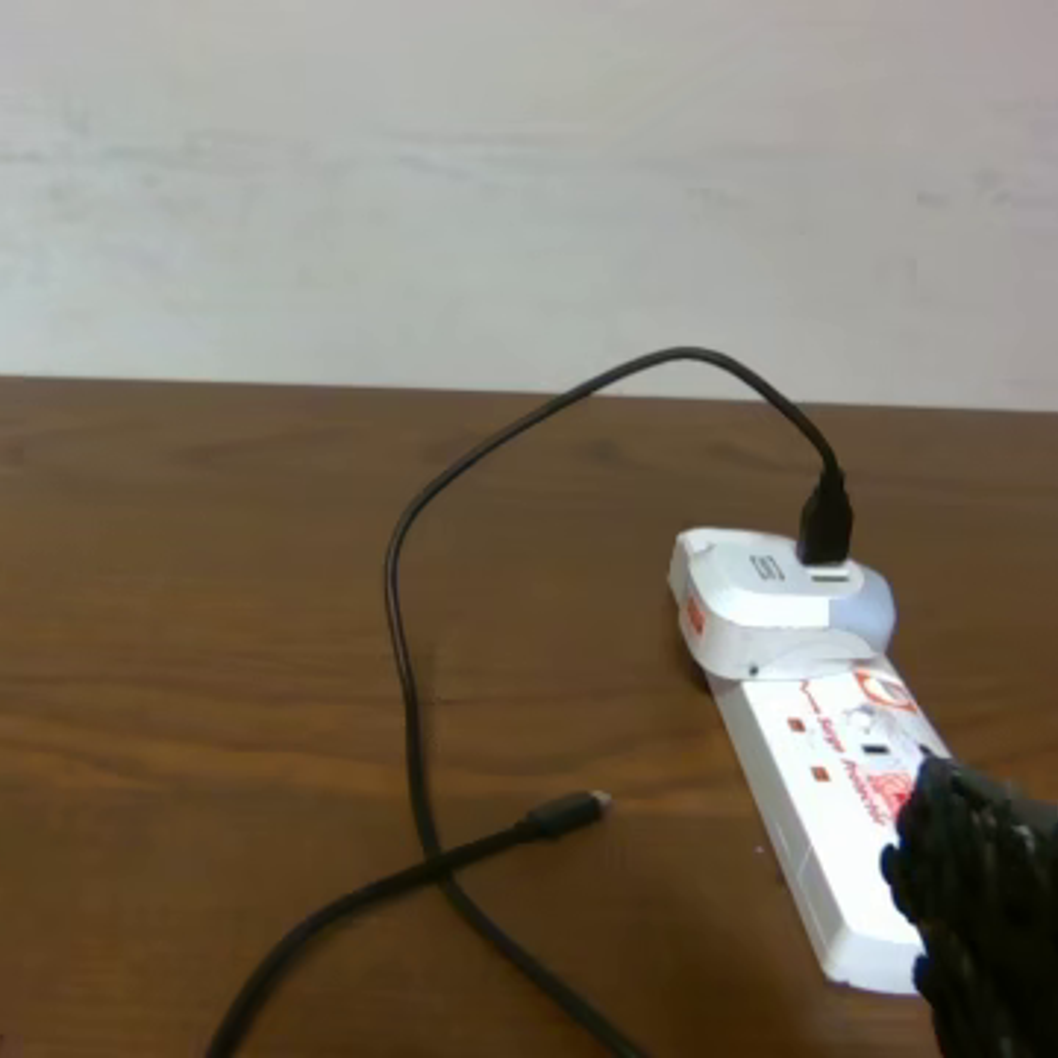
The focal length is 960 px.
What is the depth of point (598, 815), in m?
0.307
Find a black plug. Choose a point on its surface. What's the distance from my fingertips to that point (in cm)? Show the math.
Where the fingertips would meet: at (388, 874), depth ≈ 9.5 cm
Black plug: at (827, 515), depth ≈ 33.4 cm
Ahead = object depth − fingertip depth = 33.4 − 9.5 = 23.9 cm
Right of the fingertips ≈ 15.4 cm
Down from the fingertips ≈ -3.8 cm
Distance = √(ahead² + right² + down²) = √(23.9² + 15.4² + (-3.8)²) = 28.7 cm
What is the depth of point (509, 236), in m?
0.565
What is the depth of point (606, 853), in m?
0.297
